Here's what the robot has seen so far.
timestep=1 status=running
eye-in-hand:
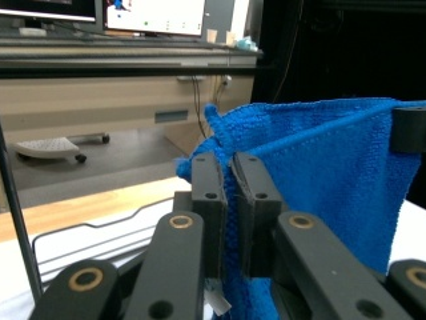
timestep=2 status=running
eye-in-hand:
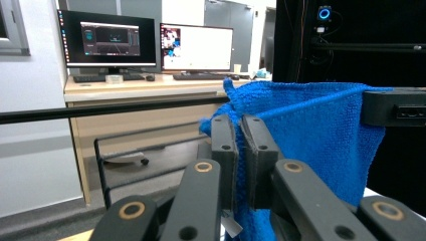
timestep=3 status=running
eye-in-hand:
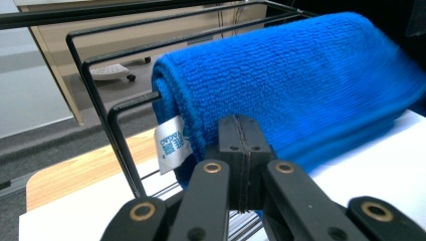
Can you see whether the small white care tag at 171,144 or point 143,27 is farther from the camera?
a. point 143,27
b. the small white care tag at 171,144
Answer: a
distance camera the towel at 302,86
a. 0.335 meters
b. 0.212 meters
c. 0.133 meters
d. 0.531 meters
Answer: c
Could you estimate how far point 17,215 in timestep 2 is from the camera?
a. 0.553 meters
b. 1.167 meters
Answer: b
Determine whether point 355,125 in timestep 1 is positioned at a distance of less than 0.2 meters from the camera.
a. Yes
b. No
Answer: a
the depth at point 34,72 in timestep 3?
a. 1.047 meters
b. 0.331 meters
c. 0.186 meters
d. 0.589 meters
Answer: a
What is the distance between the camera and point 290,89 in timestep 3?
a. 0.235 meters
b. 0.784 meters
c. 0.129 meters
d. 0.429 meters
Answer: c
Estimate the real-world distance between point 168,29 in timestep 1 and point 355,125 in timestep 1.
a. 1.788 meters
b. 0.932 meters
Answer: a
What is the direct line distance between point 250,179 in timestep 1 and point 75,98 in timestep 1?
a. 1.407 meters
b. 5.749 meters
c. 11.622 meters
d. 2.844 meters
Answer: a
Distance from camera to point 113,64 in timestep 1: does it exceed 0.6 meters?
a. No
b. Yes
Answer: b
